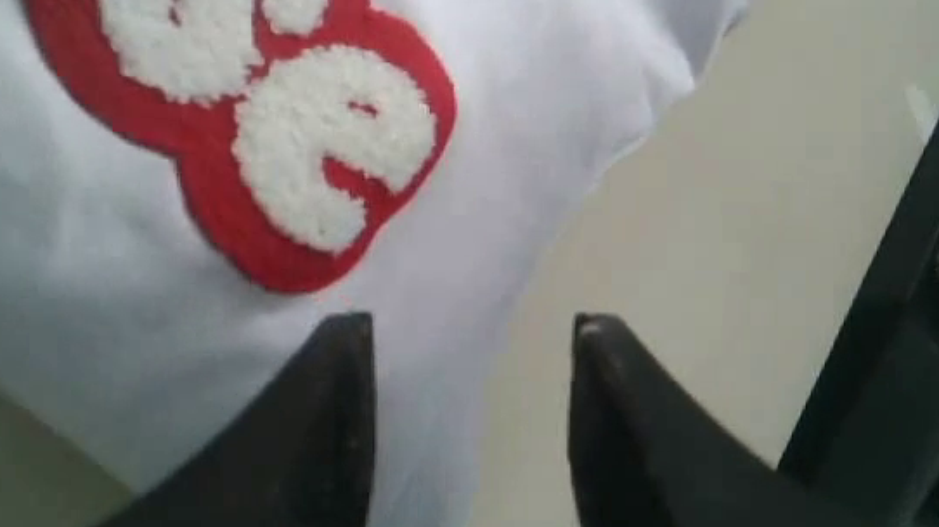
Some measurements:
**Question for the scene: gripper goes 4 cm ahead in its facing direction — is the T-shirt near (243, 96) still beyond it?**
yes

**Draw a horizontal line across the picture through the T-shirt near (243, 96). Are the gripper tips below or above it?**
below

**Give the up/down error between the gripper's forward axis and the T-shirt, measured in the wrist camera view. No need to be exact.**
2 cm up

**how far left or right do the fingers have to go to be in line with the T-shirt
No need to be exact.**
5 cm to the left

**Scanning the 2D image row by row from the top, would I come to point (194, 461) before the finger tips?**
no

